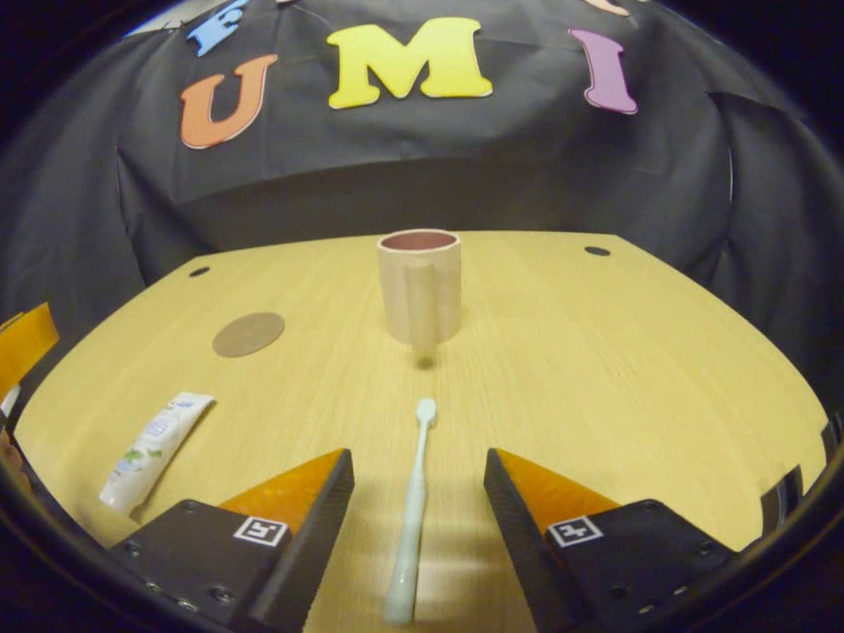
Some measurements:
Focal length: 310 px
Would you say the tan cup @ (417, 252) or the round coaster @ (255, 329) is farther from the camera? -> round coaster
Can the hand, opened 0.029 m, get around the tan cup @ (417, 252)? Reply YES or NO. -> NO
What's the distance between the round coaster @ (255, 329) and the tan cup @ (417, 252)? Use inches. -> 8.5
